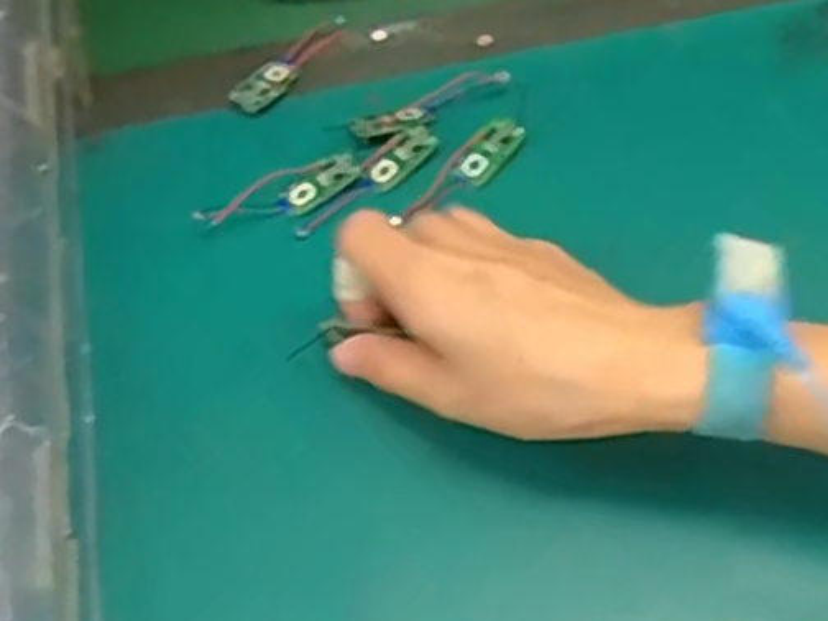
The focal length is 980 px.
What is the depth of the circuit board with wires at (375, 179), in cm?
43.1
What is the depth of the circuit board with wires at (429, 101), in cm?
44.7
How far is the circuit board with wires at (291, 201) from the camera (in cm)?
42.5
